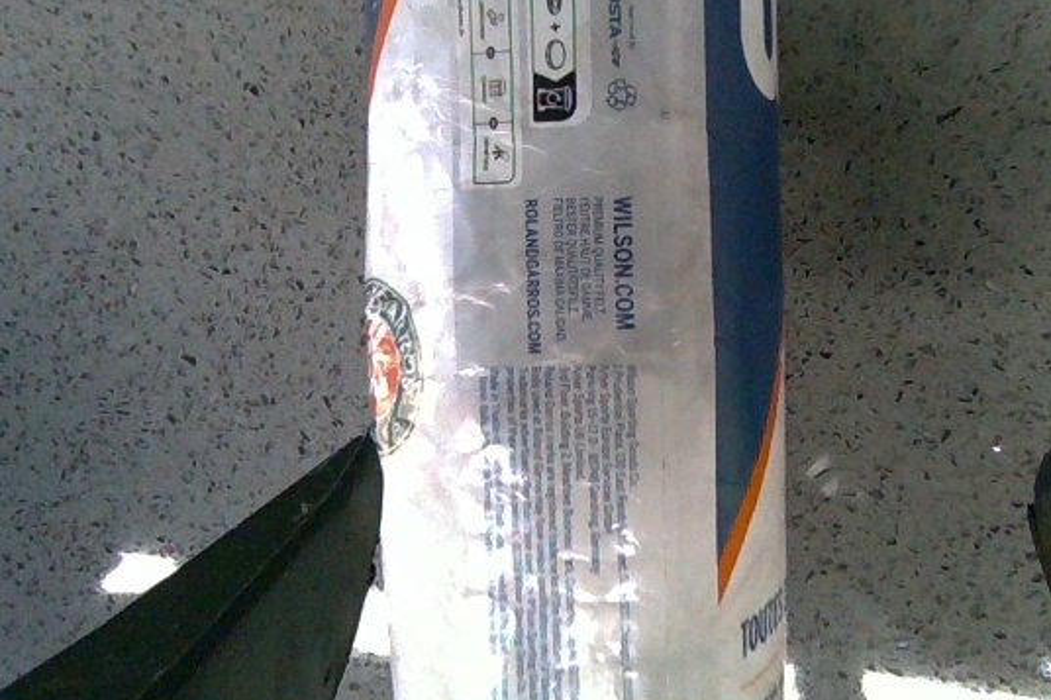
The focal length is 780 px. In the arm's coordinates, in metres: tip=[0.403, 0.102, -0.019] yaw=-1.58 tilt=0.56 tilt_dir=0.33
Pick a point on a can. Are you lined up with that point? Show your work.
Can: pixel (577, 289)
Spot straight below the gripper: (704, 438)
Error right in the picture ~ -0.019 m
Error up in the picture ~ 0.023 m
Picture right, in the arm's axes = (cos(yaw), sin(yaw)) = (cos(-1.58), sin(-1.58)) = (-0.009, -1.000)
Picture up, in the arm's axes = (-sin(yaw), cos(yaw)) = (1.000, -0.009)
Move = error right * picture right + error up * picture up = -0.019 * (-0.009, -1.000) + 0.023 * (1.000, -0.009) = (0.023, 0.019) m
New position = tip + move = (0.403, 0.102) + (0.023, 0.019) = (0.426, 0.121) m
Distance to move = sqrt(0.023**2 + 0.019**2) = 0.030 m
Lined up (within 0.02 m)? 0.030 >= 0.02, so no
